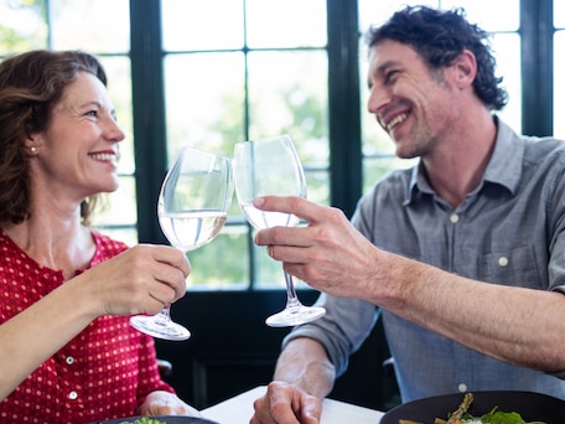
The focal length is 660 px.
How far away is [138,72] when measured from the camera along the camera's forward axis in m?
2.64

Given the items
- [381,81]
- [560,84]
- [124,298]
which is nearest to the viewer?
[124,298]

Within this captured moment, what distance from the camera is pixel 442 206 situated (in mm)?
1704

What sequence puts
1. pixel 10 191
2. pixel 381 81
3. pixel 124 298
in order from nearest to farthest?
pixel 124 298, pixel 10 191, pixel 381 81

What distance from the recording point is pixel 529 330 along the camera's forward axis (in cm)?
113

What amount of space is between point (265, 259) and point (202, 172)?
5.70ft

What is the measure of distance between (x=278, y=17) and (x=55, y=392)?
5.74 feet

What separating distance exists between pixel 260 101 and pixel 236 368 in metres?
1.08

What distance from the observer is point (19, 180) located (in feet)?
5.28

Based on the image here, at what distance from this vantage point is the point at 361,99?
2.60 m

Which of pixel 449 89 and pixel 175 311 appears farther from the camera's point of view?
pixel 175 311

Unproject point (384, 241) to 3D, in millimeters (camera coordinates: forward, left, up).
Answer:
(1772, -274, -78)

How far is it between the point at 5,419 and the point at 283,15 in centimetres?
184

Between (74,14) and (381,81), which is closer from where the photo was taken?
(381,81)

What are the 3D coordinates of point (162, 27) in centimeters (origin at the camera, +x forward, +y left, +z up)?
(266, 48, 74)

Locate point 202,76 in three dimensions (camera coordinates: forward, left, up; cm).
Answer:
(267, 32, 55)

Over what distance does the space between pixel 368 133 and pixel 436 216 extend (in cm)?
98

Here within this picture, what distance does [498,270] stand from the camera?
5.18ft

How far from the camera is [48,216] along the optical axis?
1639 mm

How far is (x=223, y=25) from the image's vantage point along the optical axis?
2.66 meters

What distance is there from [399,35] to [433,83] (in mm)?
182

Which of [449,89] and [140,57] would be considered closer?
[449,89]

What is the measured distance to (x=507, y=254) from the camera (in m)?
1.57
